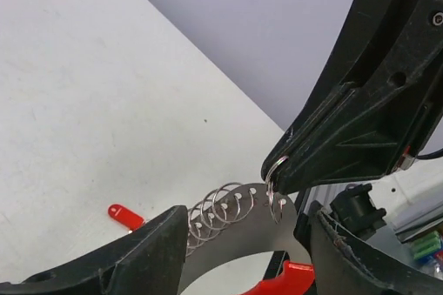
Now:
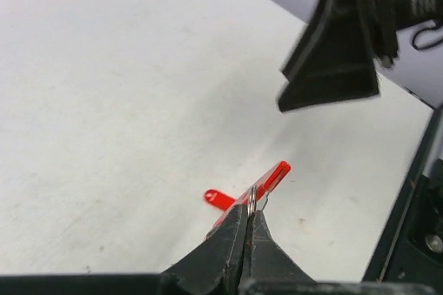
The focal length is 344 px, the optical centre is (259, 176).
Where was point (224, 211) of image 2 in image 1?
[130, 228]
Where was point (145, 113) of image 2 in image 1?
[47, 115]
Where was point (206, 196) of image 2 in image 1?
[110, 210]
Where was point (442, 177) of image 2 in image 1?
[319, 215]
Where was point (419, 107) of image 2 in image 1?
hidden
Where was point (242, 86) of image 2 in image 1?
[153, 108]
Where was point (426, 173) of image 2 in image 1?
[307, 211]
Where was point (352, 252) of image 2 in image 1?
[247, 276]
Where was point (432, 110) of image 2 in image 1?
hidden
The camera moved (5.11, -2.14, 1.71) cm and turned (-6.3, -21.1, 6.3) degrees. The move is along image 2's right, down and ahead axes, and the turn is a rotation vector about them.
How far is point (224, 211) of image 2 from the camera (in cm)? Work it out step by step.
In image 1: (130, 228)
Lens distortion: small
Without the rotation = (130, 228) rotated by (6.3, 21.1, -6.3) degrees = (267, 194)
Disparity in x = 267 - 224 = 43 px
Pixels from centre = 267 - 259 = 8 px
Depth = (focal length * move right - pixels from centre * move ahead) / disparity = (344 * 5.11 - 8 * 1.71) / 43 = (1757.84 - 13.68) / 43 = 1744.16 / 43 = 40.6 cm
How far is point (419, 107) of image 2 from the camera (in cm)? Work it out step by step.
In image 1: hidden, so can't triangulate
Depth by eye ~ 69.2 cm
